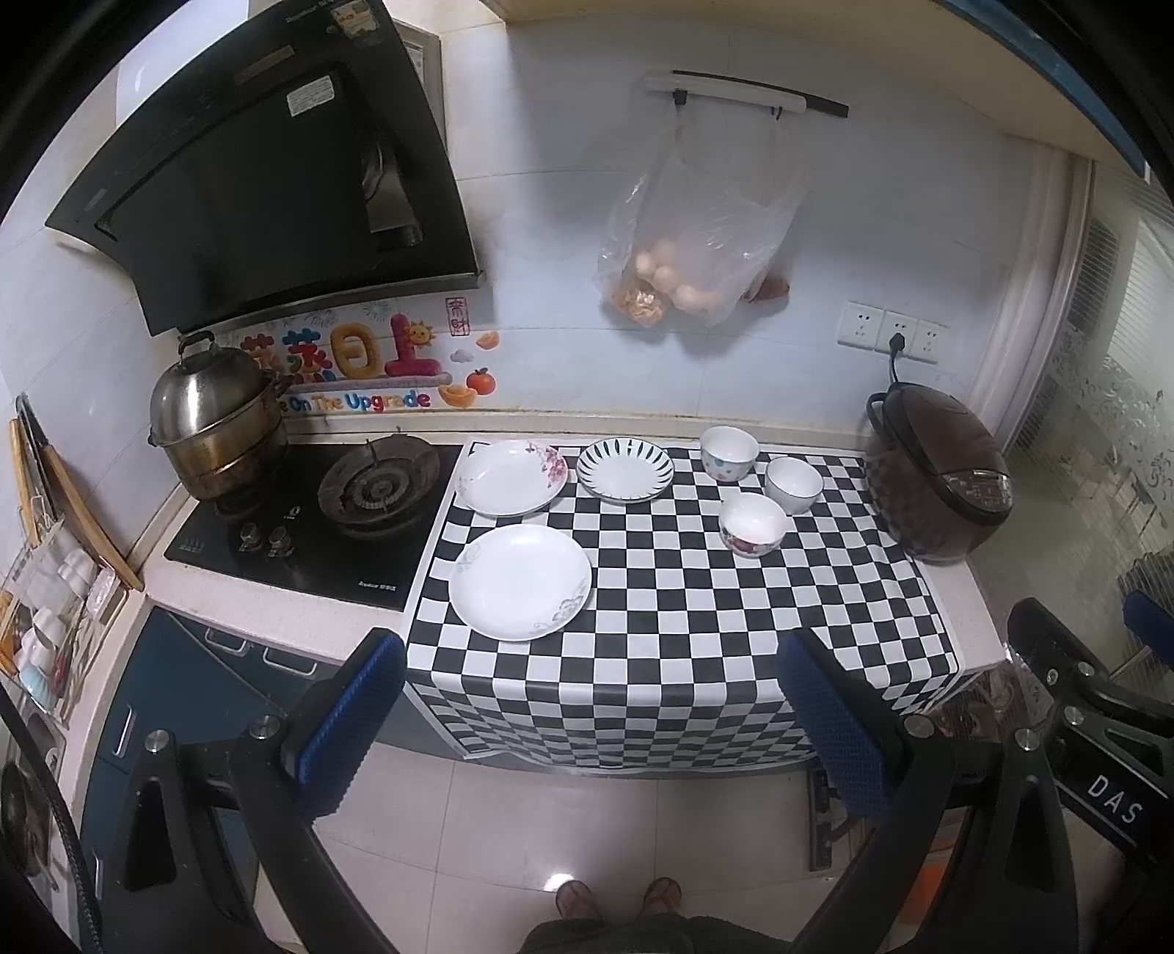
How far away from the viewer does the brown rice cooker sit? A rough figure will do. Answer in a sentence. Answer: The brown rice cooker sits about 54 cm away.
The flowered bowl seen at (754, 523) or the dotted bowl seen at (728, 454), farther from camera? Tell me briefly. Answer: The dotted bowl, by depth.
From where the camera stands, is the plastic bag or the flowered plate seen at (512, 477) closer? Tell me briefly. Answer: The plastic bag, by the look of it.
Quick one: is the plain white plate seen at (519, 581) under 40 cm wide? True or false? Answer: True.
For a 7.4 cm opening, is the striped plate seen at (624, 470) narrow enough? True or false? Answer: False.
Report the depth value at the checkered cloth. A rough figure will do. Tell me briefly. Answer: Maybe 60 cm.
